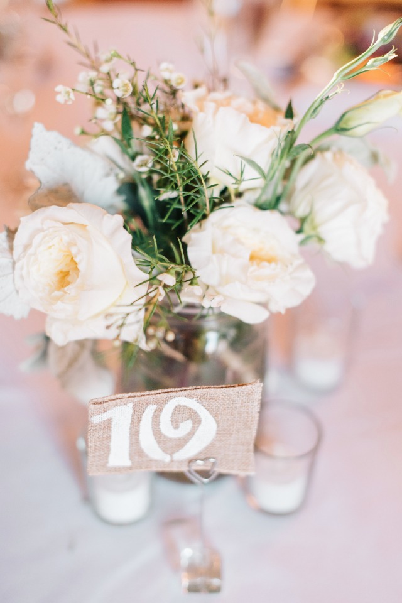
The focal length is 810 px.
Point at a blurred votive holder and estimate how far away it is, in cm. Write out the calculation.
Position in the image: (282, 458)
Opposite edges: (272, 513), (294, 402)
Size in the image = sqrt((294 - 272)^2 + (513 - 402)^2) = 113 px
Real size ≈ 6.9 cm
Depth = focal length * real size / size in the image = 810 * 6.9 / 113 = 49.5 cm
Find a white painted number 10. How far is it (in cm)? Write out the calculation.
Position in the image: (149, 434)
Opposite edges: (92, 422), (215, 427)
Size in the image = sqrt((215 - 92)^2 + (427 - 422)^2) = 123 px
Real size ≈ 6.5 cm
Depth = focal length * real size / size in the image = 810 * 6.5 / 123 = 42.8 cm
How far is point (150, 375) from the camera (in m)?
0.484
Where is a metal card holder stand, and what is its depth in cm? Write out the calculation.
Position in the image: (200, 554)
Opposite edges: (200, 592), (201, 458)
Size in the image = sqrt((201 - 200)^2 + (592 - 458)^2) = 134 px
Real size ≈ 7.5 cm
Depth = focal length * real size / size in the image = 810 * 7.5 / 134 = 45.3 cm
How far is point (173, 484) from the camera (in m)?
0.511
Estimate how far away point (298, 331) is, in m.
0.615
